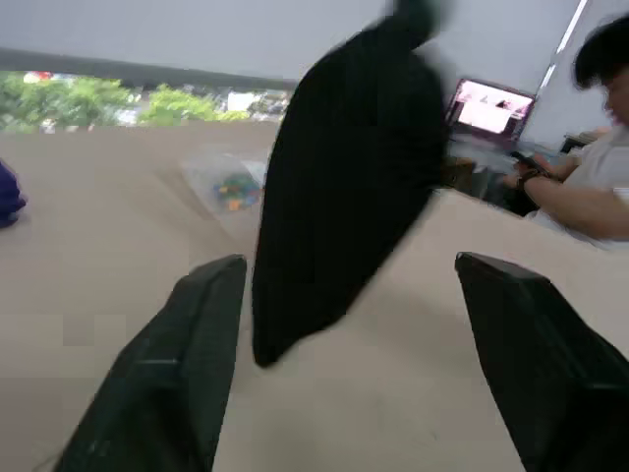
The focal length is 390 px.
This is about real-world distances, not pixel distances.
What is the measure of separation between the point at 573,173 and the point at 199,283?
1.181 metres

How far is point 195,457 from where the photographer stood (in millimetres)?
63

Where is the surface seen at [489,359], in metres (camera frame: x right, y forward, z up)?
(0.039, 0.085, -0.027)

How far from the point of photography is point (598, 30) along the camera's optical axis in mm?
894

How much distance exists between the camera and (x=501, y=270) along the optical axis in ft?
0.271

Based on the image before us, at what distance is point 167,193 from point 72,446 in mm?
345

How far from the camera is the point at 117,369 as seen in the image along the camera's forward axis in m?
0.061

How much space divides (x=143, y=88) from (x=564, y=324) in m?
0.742

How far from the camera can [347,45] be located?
4.12 inches

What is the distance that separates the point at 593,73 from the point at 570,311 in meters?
1.105

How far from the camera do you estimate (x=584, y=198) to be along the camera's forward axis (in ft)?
2.793

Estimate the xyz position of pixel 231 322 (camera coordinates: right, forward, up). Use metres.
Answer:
(-0.019, 0.085, -0.019)

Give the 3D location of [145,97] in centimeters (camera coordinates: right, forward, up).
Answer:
(-31.1, 70.3, 25.5)

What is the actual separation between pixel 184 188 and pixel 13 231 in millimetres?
150

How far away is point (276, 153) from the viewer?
117mm

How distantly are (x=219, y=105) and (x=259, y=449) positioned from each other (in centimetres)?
85.1

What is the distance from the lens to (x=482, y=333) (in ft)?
0.296

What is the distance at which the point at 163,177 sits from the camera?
398mm
